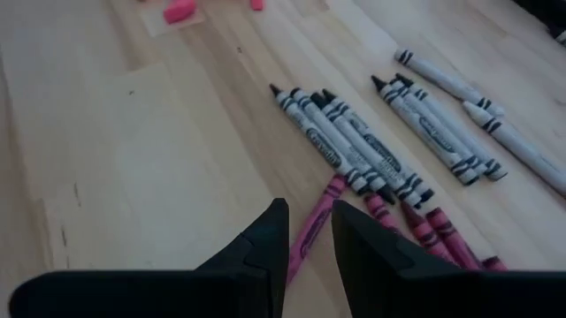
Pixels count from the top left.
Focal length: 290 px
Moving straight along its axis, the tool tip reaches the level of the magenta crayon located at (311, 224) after 0.033 m.
